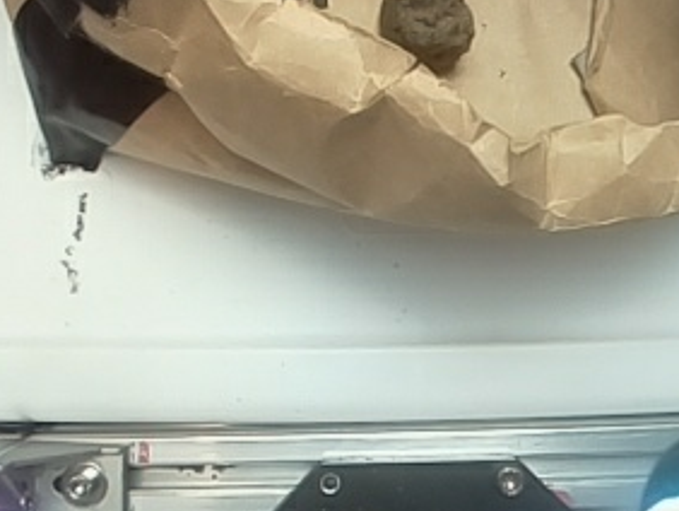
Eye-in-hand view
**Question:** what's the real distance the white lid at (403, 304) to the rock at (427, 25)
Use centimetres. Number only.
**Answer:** 9.7

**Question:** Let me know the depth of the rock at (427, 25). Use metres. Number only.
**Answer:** 0.261

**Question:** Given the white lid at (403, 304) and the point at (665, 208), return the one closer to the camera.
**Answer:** point at (665, 208)

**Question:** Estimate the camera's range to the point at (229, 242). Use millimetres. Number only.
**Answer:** 285

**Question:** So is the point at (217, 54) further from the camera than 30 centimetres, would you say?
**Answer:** No.

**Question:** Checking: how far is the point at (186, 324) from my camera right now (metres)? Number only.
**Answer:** 0.284

